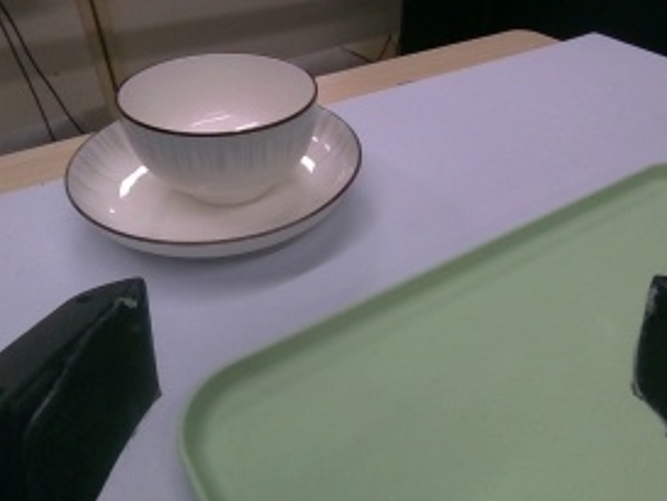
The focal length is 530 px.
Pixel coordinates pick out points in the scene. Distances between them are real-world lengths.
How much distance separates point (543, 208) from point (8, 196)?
0.354 meters

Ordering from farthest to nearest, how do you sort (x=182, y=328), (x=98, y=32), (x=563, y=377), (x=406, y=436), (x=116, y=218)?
(x=98, y=32) → (x=116, y=218) → (x=182, y=328) → (x=563, y=377) → (x=406, y=436)

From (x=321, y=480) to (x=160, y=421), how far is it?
0.248 ft

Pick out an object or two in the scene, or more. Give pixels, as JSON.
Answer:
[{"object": "white bowl", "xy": [216, 123]}]

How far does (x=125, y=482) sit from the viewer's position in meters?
0.205

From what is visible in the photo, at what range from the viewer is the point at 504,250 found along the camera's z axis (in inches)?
11.94

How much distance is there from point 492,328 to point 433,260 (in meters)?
0.061

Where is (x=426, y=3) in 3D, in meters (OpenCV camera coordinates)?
(0.221, -0.587, 1.273)

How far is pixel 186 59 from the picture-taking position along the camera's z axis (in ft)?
1.139

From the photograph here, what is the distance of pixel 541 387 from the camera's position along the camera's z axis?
235 millimetres

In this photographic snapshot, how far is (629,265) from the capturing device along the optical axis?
29.9 cm

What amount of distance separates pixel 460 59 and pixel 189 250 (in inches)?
17.28

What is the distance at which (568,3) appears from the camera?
3.181 ft

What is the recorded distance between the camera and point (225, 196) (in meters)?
0.312

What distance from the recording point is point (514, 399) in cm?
23.1

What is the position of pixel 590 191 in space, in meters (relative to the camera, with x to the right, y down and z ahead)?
(0.176, -0.040, 0.362)

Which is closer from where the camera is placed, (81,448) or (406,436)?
(81,448)
